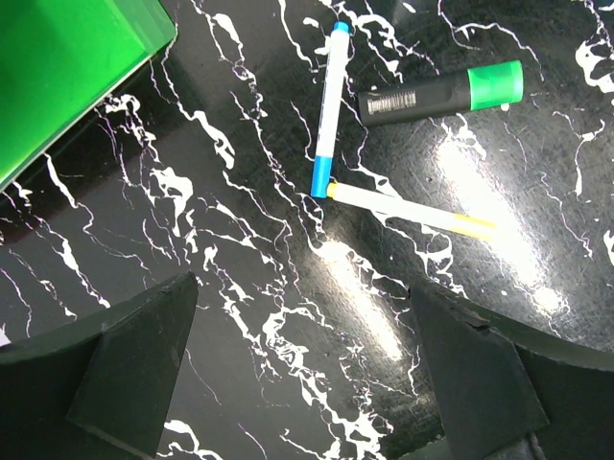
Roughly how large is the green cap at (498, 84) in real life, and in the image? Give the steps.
Real span ~ 3.3 cm
Endpoints: (470, 89), (523, 80)
Span in pixels = sqrt((523 - 470)**2 + (89 - 80)**2) = 54 px
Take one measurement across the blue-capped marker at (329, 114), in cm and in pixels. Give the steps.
Real span ~ 12.2 cm
Endpoints: (320, 196), (341, 22)
Span in pixels = sqrt((341 - 320)**2 + (196 - 22)**2) = 175 px
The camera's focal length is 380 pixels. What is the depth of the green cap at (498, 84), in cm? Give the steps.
Depth = focal length * real span / span in pixels = 380 * 3.3 / 54 = 23.2 cm
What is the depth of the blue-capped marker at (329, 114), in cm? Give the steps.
Depth = focal length * real span / span in pixels = 380 * 12.2 / 175 = 26.5 cm
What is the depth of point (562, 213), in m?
0.259
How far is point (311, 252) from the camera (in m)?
0.295
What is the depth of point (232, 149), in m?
0.294
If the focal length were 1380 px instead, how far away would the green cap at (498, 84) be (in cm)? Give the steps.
Depth = focal length * real span / span in pixels = 1380 * 3.3 / 54 = 84.3 cm
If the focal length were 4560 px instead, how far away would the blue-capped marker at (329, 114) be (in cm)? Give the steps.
Depth = focal length * real span / span in pixels = 4560 * 12.2 / 175 = 317.9 cm
